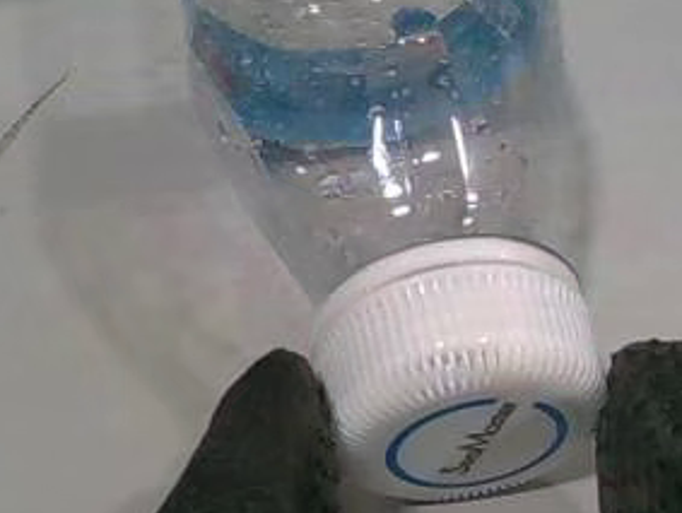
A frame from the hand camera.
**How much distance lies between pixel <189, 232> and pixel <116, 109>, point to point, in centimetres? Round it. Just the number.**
4

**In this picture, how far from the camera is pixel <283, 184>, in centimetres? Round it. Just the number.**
12

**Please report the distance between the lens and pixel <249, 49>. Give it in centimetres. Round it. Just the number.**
12

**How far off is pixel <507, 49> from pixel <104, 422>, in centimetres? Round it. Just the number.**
7

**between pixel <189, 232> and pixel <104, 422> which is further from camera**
pixel <189, 232>

